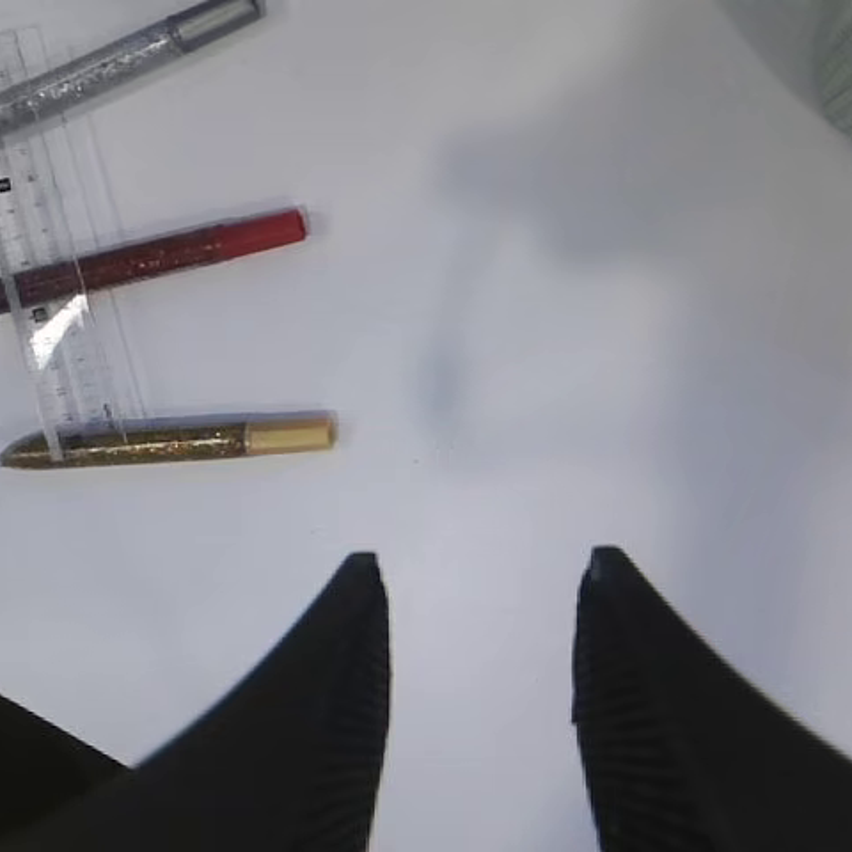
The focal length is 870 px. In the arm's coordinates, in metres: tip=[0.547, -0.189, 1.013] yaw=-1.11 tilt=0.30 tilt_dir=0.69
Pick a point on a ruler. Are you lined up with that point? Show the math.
Ruler: pixel (38, 176)
Going straight down, the gripper lands at: (505, 380)
Gap right in the image ≈ -0.180 m
Gap up in the image ≈ 0.080 m
Image right, in the arm's axes = (cos(yaw), sin(yaw)) = (cos(-1.11), sin(-1.11)) = (0.445, -0.896)
Image up, in the arm's axes = (-sin(yaw), cos(yaw)) = (0.896, 0.445)
Move = gap right × image right + gap up × image up = -0.180 × (0.445, -0.896) + 0.080 × (0.896, 0.445) = (-0.008, 0.197) m
New position = tip + move = (0.547, -0.189) + (-0.008, 0.197) = (0.539, 0.008) m
Distance to move = √((-0.008)² + 0.197²) = 0.197 m
Lined up (within 0.02 m)? 0.197 ≥ 0.02, so no
